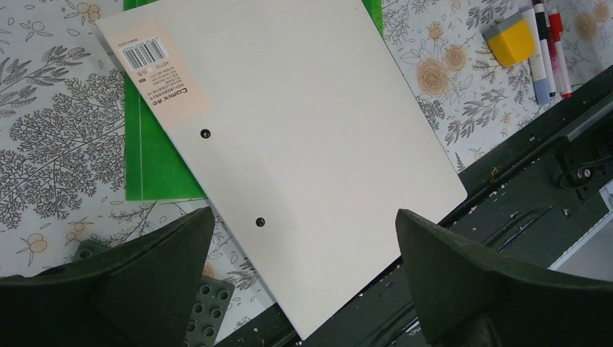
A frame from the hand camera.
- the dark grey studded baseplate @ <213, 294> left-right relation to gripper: left
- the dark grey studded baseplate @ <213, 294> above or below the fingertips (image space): below
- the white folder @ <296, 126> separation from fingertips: 149 mm
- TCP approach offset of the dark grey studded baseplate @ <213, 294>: 12 mm
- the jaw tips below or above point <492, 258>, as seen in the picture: above
